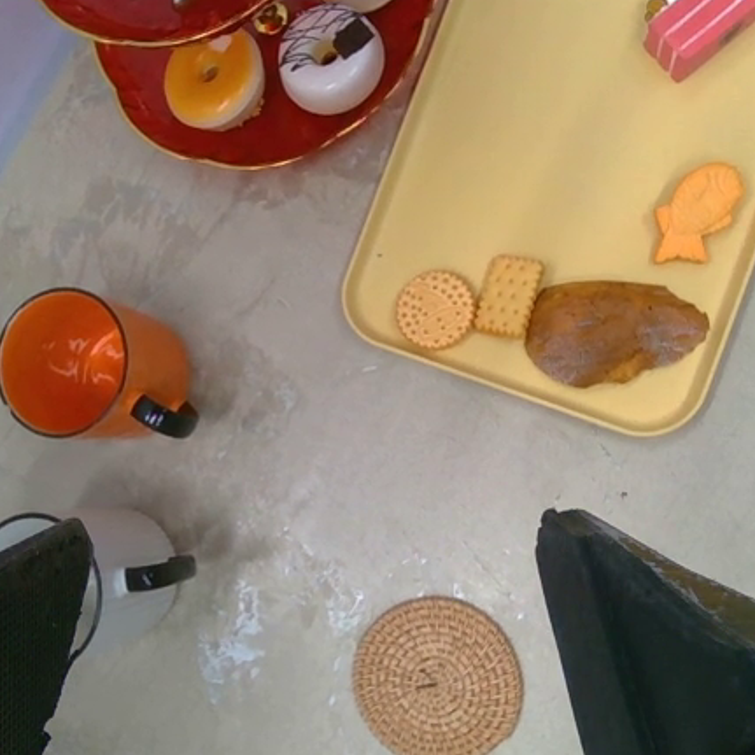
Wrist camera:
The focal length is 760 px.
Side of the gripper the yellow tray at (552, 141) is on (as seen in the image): right
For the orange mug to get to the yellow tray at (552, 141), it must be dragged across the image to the right.
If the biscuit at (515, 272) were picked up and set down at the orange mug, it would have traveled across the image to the left.
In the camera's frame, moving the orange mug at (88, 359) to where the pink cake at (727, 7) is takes 38 centimeters right, 19 centimeters up and 8 centimeters back.
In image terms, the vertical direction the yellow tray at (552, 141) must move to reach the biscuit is down.
